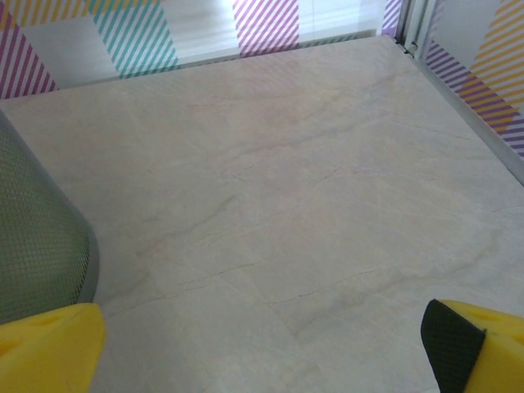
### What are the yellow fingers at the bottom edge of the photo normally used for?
Gripping and picking up objects

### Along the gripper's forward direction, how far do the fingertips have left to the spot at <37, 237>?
around 94 mm

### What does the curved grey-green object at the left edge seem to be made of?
It seems to be made of a fine mesh material.

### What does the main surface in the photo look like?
It is a pale, smooth surface with faint marble-like veins.

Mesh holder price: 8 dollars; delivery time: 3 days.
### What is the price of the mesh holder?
8 dollars

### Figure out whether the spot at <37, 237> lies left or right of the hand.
left

